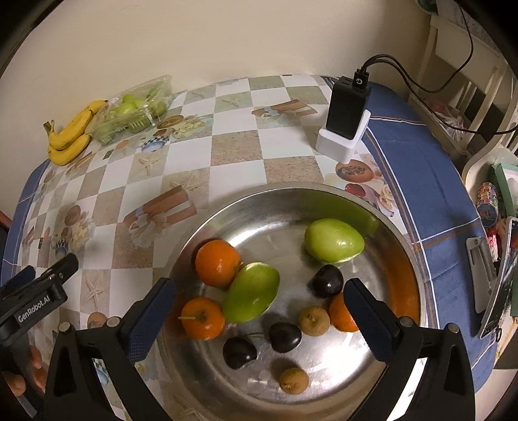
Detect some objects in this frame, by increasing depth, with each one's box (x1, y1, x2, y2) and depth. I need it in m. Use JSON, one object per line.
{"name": "small brown fruit", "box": [279, 368, 310, 395], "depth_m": 0.116}
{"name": "dark purple plum", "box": [222, 337, 257, 370], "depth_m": 0.129}
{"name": "round metal tray", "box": [159, 183, 425, 421], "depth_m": 0.130}
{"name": "dark purple plum", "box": [268, 322, 302, 353], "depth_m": 0.134}
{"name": "small brown fruit", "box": [298, 306, 331, 336], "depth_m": 0.134}
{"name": "green fruit", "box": [222, 262, 280, 323], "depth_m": 0.142}
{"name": "dark purple plum", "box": [310, 264, 344, 298], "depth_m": 0.148}
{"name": "green fruit", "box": [304, 219, 365, 263], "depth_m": 0.154}
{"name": "black power adapter", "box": [326, 69, 371, 140], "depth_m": 0.158}
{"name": "white plug adapter", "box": [315, 109, 371, 164], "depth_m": 0.212}
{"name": "clear plastic fruit container", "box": [85, 75, 175, 145], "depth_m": 0.252}
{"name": "green fruit", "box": [112, 102, 137, 116], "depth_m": 0.266}
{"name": "green fruit", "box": [127, 114, 151, 133], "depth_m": 0.276}
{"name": "green fruit", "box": [148, 101, 167, 119], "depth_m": 0.280}
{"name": "green fruit", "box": [122, 94, 138, 104], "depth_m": 0.296}

